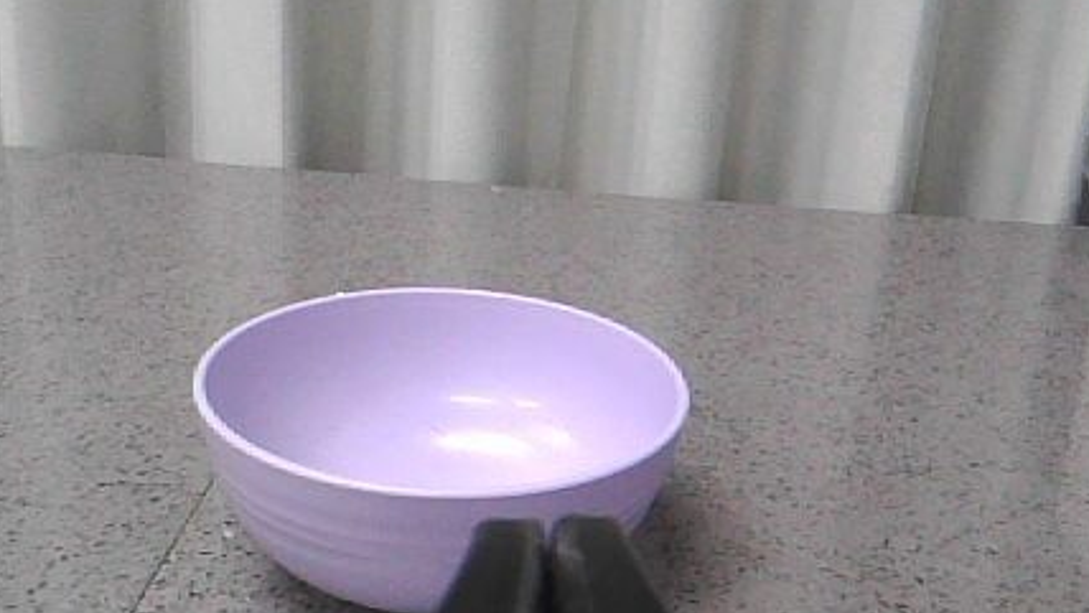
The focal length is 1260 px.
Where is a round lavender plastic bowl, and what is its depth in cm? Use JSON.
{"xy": [380, 423], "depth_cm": 39.7}
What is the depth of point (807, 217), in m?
0.742
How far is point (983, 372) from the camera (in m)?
0.532
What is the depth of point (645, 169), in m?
0.766
